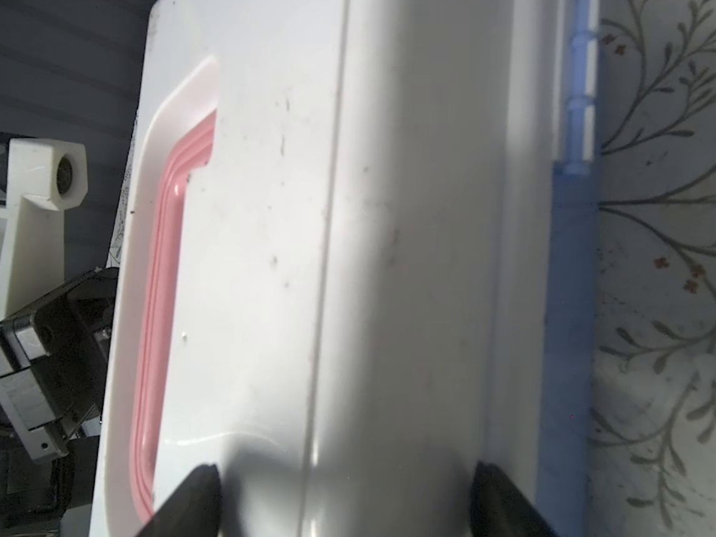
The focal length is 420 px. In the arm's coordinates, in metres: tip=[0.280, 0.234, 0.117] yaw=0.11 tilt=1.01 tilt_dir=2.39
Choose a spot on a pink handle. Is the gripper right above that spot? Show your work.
Pink handle: pixel (193, 150)
Going straight down, the gripper lands at: (344, 488)
Error right in the image ≈ -0.050 m
Error up in the image ≈ 0.088 m
Image right, in the arm's axes = (cos(yaw), sin(yaw)) = (cos(0.11), sin(0.11)) = (0.994, 0.110)
Image up, in the arm's axes = (-sin(yaw), cos(yaw)) = (-0.110, 0.994)
Move = error right × image right + error up × image up = -0.050 × (0.994, 0.110) + 0.088 × (-0.110, 0.994) = (-0.059, 0.082) m
Target = tip + move = (0.280, 0.234) + (-0.059, 0.082) = (0.221, 0.316) m
Distance to move = √((-0.059)² + 0.082²) = 0.101 m
Lined up (within 0.02 m)? 0.101 ≥ 0.02, so no
